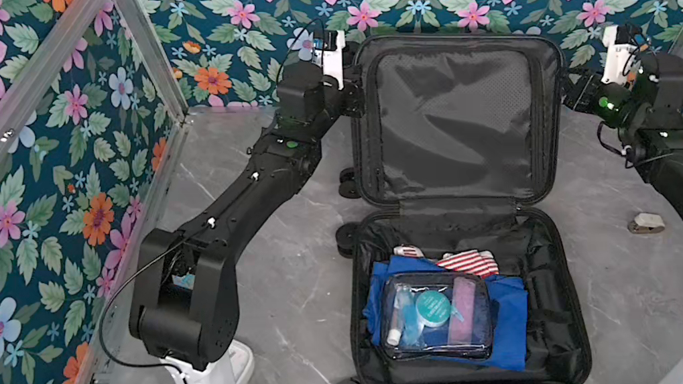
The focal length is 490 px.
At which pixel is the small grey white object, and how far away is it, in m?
(639, 224), 0.990 m
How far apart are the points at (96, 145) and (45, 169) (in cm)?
14.7
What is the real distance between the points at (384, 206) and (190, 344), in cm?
48.7
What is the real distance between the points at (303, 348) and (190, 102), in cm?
70.4
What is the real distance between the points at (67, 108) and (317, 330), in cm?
59.1
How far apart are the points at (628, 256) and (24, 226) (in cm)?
107.3
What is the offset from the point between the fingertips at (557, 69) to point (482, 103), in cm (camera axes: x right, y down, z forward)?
-12.1, 5.4, 4.9
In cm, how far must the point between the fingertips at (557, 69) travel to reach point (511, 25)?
27.3
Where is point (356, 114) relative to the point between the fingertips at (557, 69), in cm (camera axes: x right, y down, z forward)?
-34.6, 8.2, -5.5
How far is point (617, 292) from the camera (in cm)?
92.8
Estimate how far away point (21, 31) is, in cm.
75.2
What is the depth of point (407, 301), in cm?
84.9
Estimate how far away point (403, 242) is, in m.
0.96
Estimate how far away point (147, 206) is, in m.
1.10
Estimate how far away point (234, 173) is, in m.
1.11
